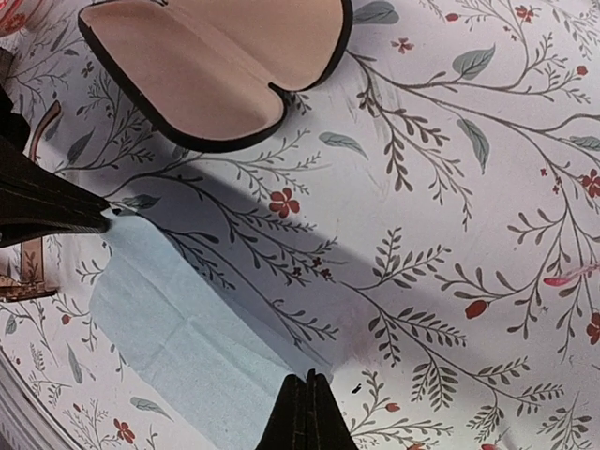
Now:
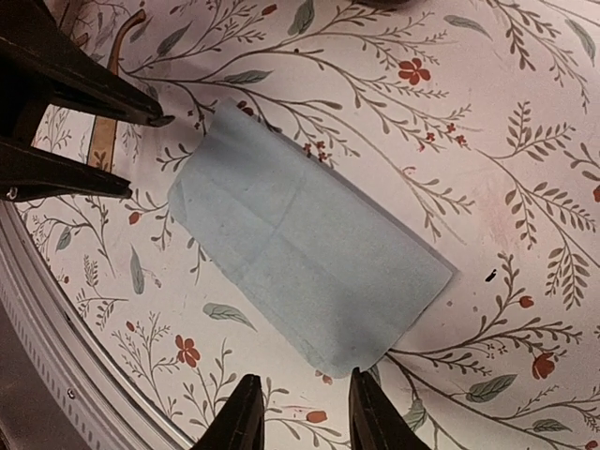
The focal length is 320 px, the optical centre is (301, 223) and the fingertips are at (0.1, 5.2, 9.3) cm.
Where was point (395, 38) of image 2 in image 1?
[268, 165]
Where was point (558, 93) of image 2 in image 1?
[435, 212]
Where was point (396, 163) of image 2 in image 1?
[266, 296]
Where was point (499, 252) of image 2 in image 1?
[363, 370]
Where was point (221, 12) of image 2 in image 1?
[118, 122]
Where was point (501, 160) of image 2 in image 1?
[365, 291]
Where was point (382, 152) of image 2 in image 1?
[253, 285]
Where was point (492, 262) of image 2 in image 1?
[357, 378]
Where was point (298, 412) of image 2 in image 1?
out of view
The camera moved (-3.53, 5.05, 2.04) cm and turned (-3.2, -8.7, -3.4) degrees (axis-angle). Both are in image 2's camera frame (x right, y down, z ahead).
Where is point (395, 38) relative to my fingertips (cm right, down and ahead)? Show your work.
Match in image 1: (268, 165)
Lens distortion: too large to triangulate
Estimated depth ≈ 12.9 cm
Right of the camera ≈ 4.4 cm
Down from the camera ≈ -8.7 cm
From the fingertips = (right, down, depth) - fingertips = (4.4, -8.7, 12.9) - (0.1, 5.2, 9.3) = (4.3, -13.9, 3.6) cm
Is that point where the fingertips would close? no
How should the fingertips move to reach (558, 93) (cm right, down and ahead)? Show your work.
Match in image 1: (435, 212)
Lens distortion: too large to triangulate
Estimated depth ≈ 10.3 cm
Right of the camera ≈ 11.5 cm
Down from the camera ≈ -5.8 cm
From the fingertips = (right, down, depth) - fingertips = (11.5, -5.8, 10.3) - (0.1, 5.2, 9.3) = (11.4, -11.0, 1.0) cm
Is that point where the fingertips would close? no
